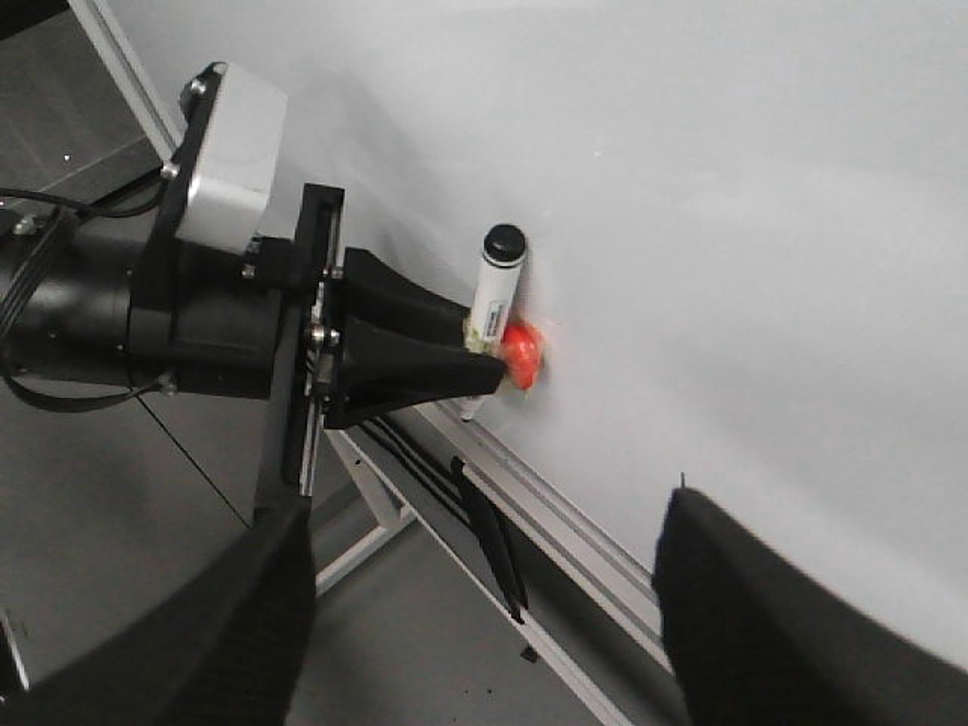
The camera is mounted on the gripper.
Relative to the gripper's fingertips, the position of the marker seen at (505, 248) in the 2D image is higher.
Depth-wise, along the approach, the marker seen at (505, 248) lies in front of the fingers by 6.5 inches.
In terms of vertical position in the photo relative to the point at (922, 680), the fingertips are further up.
